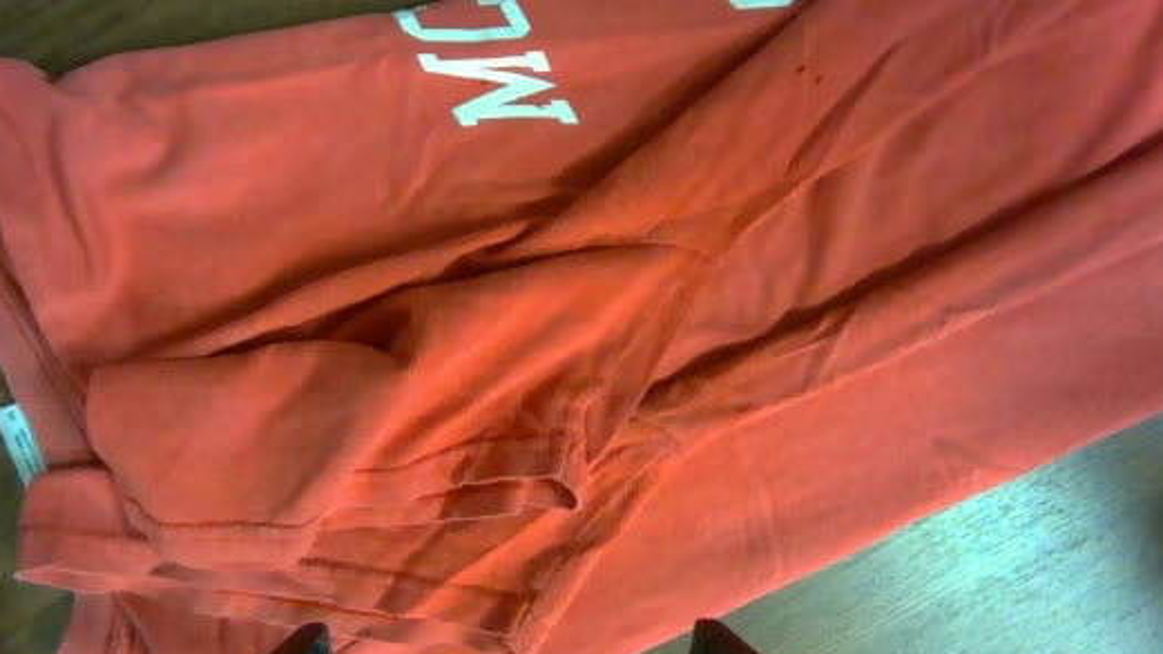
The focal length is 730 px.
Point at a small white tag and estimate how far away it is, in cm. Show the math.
Location: (12, 422)
Edge pixels: (4, 408), (35, 474)
Span in the image = √((35 - 4)² + (474 - 408)²) = 73 px
Real span ≈ 2.5 cm
Distance from the camera = focal length × real span / span in the image = 730 × 2.5 / 73 = 25.0 cm
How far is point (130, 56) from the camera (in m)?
0.231
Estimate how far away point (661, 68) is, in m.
0.251
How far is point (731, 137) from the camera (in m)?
0.253
